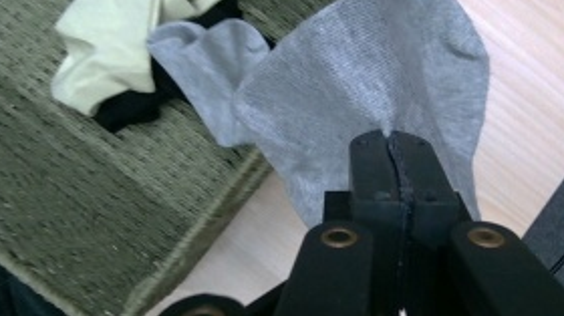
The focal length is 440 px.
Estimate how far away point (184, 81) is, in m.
0.30
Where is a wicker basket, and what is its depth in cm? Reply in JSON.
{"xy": [95, 208], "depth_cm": 33.8}
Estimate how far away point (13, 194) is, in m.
0.29
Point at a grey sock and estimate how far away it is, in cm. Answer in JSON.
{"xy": [208, 57], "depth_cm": 28.1}
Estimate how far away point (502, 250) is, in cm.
7.0
